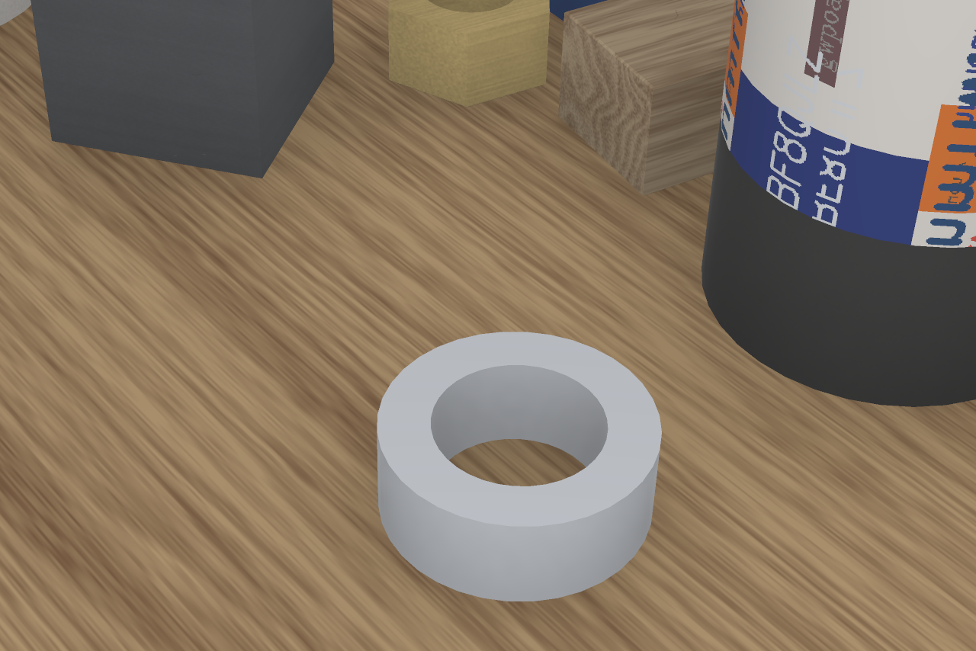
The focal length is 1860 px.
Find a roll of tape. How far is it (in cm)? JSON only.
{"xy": [511, 521], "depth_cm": 31.7}
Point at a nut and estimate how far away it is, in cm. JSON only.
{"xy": [468, 47], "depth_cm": 43.7}
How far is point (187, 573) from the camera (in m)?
0.331
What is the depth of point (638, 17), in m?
0.426
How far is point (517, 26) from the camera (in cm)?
44.1
